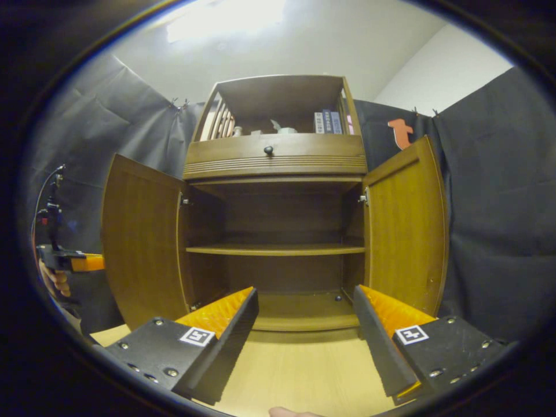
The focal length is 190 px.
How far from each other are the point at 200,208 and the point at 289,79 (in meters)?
0.722

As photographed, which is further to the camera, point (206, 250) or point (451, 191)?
point (451, 191)

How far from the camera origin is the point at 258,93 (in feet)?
2.431

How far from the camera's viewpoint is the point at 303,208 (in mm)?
836

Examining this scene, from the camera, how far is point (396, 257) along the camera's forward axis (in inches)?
12.57

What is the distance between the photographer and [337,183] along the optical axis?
1.772 feet

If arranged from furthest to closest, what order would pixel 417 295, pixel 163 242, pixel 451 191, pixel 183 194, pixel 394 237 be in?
pixel 451 191, pixel 183 194, pixel 163 242, pixel 394 237, pixel 417 295

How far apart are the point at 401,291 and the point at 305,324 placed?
38.3 centimetres

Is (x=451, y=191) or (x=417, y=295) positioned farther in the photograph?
(x=451, y=191)

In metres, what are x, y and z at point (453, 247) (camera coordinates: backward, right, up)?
(-0.707, 1.028, -0.264)

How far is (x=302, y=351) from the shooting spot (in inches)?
16.32

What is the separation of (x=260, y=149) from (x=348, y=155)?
255mm

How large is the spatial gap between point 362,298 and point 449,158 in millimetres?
1286

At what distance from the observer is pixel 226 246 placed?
0.609 metres

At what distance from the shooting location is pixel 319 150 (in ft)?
1.639

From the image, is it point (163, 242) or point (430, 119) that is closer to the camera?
point (163, 242)

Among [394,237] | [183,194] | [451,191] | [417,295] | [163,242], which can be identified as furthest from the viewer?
[451,191]

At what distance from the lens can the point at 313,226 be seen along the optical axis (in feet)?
2.692

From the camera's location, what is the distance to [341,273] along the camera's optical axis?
801mm

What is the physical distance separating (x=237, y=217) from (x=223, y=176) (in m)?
0.378

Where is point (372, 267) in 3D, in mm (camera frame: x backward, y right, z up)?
(-433, 253, -185)

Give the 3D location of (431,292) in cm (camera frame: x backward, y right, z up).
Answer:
(-18.9, 23.6, -15.3)

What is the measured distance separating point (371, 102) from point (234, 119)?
0.902m
